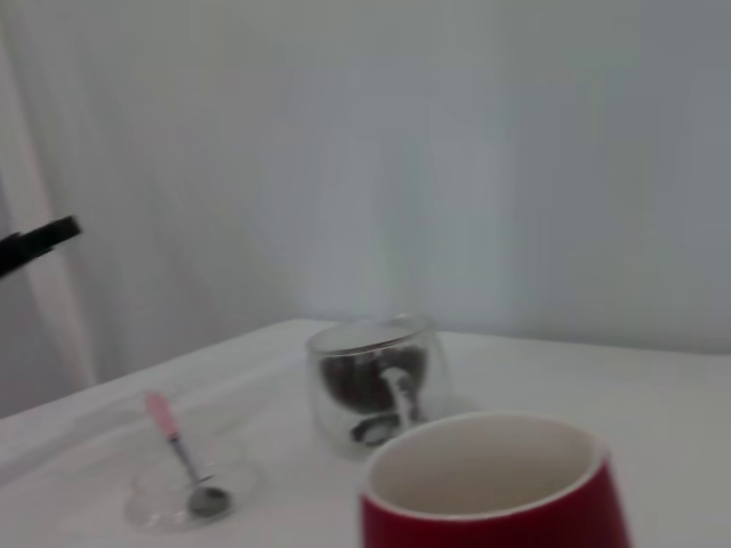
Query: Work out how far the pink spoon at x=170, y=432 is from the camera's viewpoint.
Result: ~502 mm
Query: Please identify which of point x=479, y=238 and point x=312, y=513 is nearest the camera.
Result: point x=312, y=513
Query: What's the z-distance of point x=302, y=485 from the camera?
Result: ~417 mm
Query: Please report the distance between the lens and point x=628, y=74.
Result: ~507 mm
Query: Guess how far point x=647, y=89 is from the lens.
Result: ~503 mm
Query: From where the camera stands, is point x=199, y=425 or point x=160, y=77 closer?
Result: point x=199, y=425
